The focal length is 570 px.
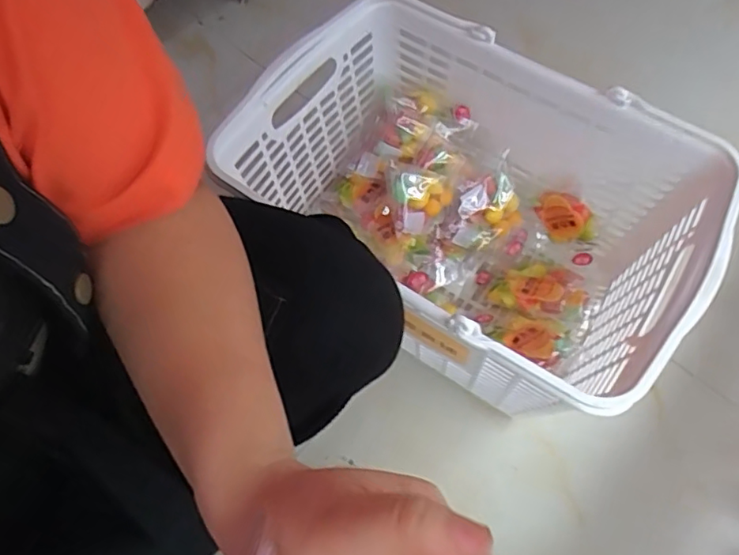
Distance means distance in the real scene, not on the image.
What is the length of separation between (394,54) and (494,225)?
23.7 cm

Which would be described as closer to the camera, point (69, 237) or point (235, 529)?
point (235, 529)

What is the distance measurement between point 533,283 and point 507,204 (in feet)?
0.32

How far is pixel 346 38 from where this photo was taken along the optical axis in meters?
0.61

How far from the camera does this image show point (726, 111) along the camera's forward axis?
1052 millimetres

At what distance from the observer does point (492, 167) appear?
678 mm

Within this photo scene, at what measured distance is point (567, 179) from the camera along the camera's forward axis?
25.16 inches

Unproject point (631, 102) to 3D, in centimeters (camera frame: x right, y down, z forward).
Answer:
(25.1, -16.8, 53.6)

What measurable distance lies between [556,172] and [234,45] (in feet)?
1.89

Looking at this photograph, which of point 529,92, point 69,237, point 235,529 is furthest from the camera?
point 529,92

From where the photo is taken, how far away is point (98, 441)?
1.146ft

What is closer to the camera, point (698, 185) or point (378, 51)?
point (698, 185)

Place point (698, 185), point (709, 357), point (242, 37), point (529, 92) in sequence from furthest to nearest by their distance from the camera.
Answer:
point (242, 37)
point (709, 357)
point (529, 92)
point (698, 185)

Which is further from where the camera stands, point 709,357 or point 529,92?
point 709,357

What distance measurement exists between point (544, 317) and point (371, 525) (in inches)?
19.95

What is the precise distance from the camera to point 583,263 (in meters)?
0.68

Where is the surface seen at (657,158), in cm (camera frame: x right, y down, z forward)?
(28.8, -11.9, 55.7)

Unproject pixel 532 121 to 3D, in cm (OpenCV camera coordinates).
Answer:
(18.1, -17.4, 62.5)

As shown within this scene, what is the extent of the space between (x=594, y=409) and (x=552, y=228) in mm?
315

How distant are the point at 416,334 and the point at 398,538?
0.39 metres

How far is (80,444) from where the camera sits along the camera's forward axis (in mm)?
349

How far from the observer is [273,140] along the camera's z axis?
594 mm

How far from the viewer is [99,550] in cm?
34.5
